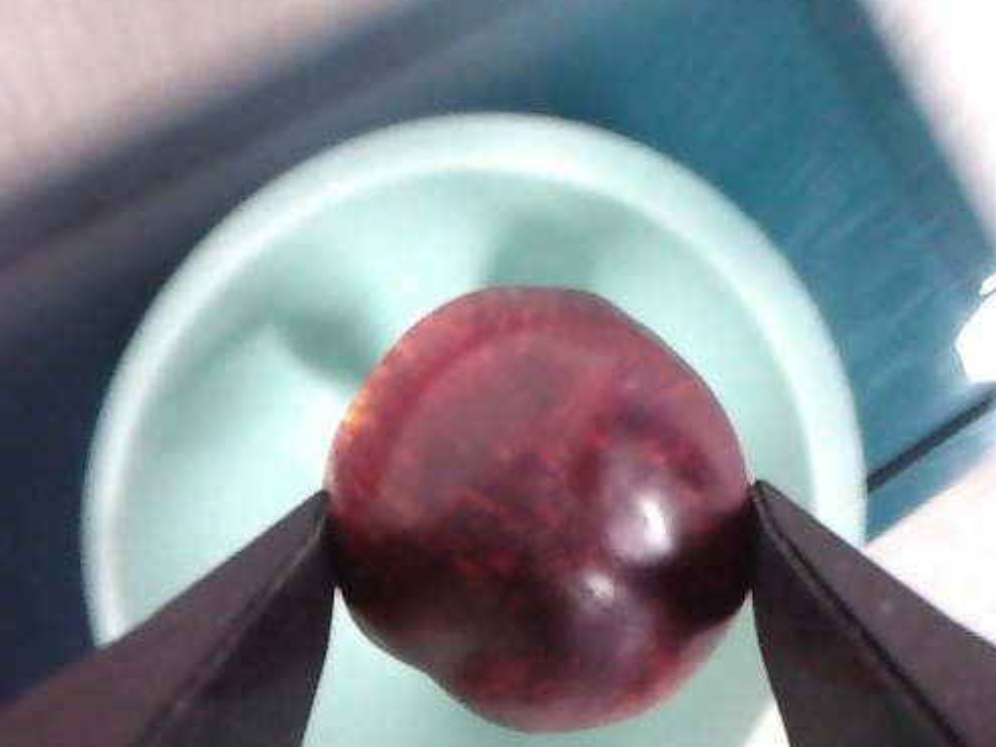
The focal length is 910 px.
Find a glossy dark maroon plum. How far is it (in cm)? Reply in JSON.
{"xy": [542, 564], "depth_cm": 10.0}
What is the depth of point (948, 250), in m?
0.234
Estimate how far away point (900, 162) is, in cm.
23.3
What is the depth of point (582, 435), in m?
0.105
